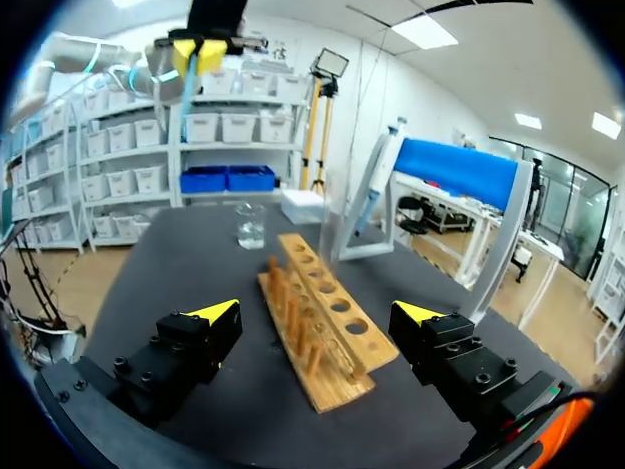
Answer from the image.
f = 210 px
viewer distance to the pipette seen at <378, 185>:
34.2 cm
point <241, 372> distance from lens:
19.3 cm
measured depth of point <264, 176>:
171.9 cm
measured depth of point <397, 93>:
242.5 cm
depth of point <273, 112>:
152.9 cm
